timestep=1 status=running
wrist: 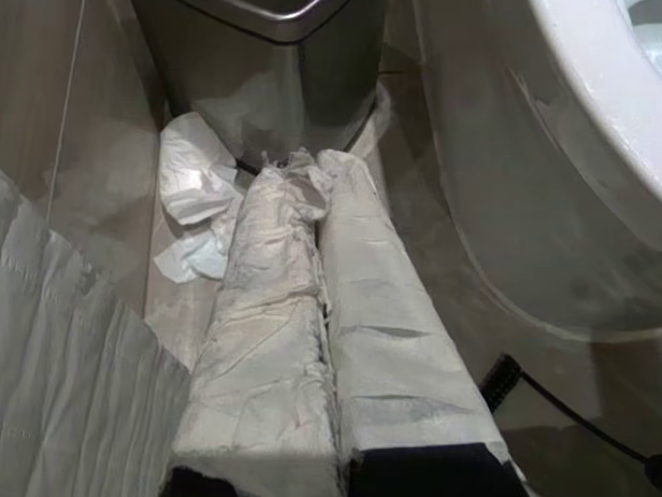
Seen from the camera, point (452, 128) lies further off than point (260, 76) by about 0.15 metres.
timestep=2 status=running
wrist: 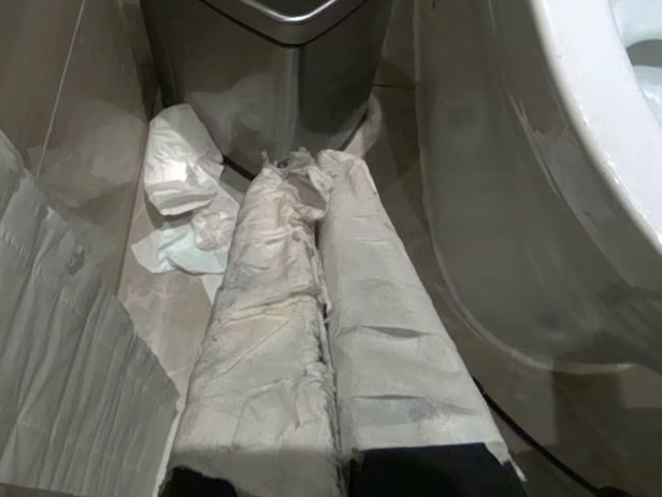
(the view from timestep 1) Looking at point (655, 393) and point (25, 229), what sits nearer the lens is point (25, 229).
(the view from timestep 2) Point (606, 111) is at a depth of 0.38 metres.
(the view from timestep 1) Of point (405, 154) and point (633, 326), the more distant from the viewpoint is point (405, 154).
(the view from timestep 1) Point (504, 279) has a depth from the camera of 0.74 metres.
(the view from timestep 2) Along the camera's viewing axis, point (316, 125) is 0.71 metres out.
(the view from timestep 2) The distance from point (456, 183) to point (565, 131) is 0.35 metres.
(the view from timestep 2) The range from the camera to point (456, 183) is 0.74 metres.
